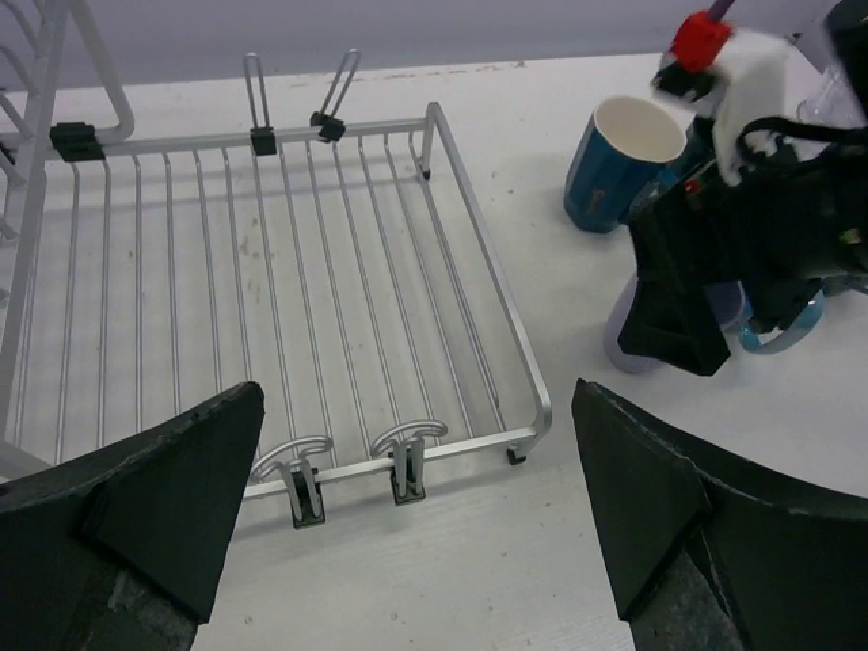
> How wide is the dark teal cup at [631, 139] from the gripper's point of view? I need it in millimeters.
67
